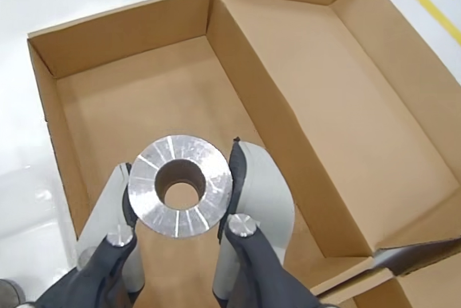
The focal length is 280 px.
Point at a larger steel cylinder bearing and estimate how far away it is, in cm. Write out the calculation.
Pixel: (150, 168)
Opposite edges: (131, 170), (229, 202)
Apparent size = √((229 - 131)² + (202 - 170)²) = 103 px
True size ≈ 4.1 cm
Distance from the camera = focal length × true size / apparent size = 280 × 4.1 / 103 = 11.1 cm
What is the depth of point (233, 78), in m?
0.330
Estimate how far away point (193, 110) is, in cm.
32.3
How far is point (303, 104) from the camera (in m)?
0.260
